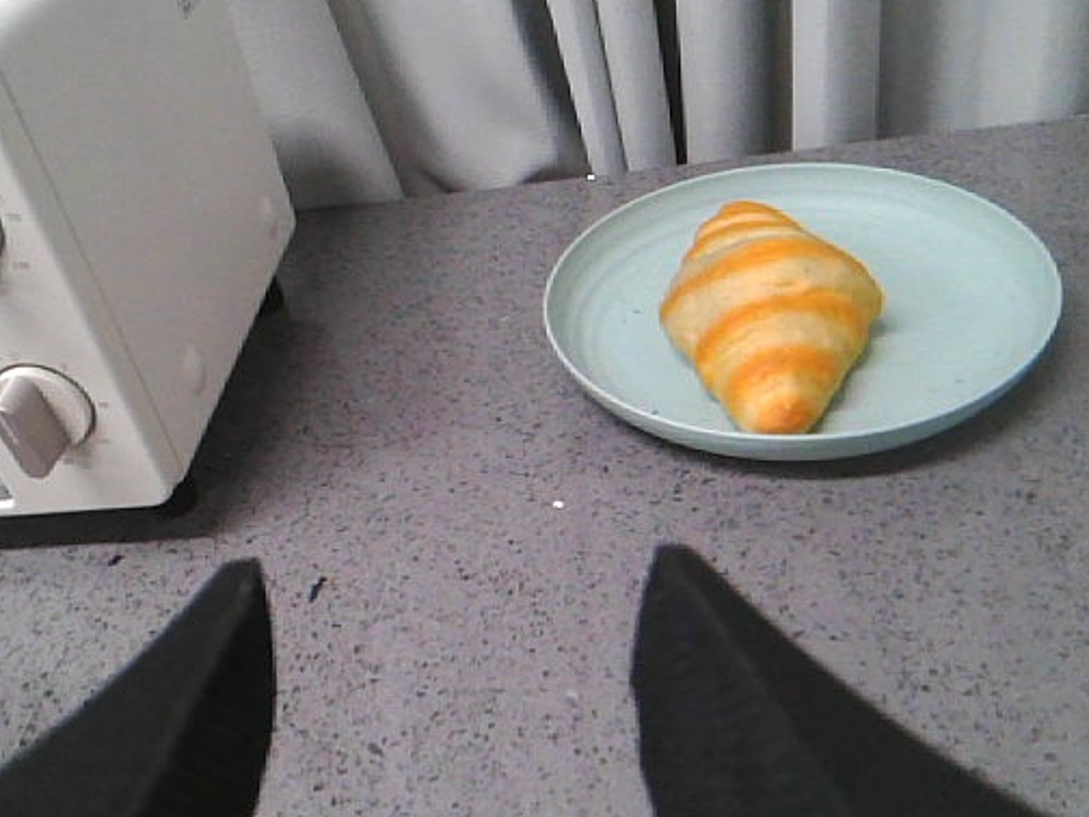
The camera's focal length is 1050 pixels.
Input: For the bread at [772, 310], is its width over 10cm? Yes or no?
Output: no
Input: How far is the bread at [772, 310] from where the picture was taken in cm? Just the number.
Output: 40
